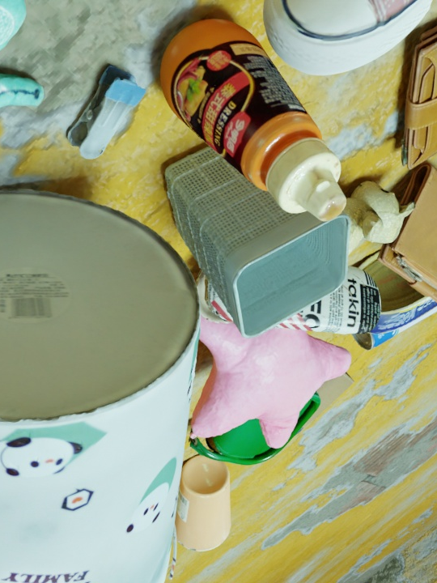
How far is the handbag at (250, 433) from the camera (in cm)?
82.6
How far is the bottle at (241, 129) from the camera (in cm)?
42.3
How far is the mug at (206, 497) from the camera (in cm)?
92.8
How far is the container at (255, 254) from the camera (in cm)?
52.4
